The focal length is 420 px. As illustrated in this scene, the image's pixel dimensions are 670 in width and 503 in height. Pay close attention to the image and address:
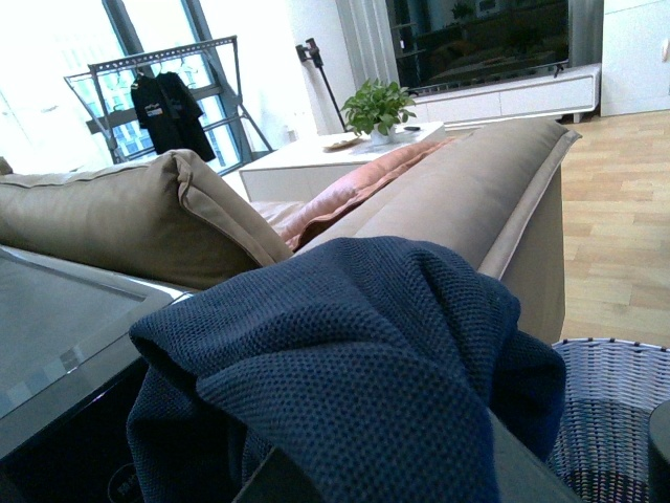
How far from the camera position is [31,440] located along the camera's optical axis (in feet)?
0.566

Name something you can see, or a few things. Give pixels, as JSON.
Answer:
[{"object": "wooden floor", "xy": [618, 241]}]

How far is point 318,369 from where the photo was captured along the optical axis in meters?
0.062

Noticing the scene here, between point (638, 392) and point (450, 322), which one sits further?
point (638, 392)

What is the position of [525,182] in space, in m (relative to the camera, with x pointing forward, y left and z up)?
(0.777, -0.355, 0.139)

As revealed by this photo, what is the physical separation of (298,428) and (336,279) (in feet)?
0.097

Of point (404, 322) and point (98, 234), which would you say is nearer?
point (404, 322)

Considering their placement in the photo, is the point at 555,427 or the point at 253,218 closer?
the point at 555,427

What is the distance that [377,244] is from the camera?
0.308 feet

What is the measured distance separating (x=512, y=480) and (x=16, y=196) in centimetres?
108.7

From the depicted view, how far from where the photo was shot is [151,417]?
10.2cm

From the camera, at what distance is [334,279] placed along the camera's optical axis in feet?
0.266

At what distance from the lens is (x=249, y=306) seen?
79mm

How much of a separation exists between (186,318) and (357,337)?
0.037 metres

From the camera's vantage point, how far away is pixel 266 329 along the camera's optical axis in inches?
2.69

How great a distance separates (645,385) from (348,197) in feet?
2.110

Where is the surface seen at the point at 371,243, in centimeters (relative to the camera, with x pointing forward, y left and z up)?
(9.5, -0.8, 0.3)

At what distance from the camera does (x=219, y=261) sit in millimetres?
660
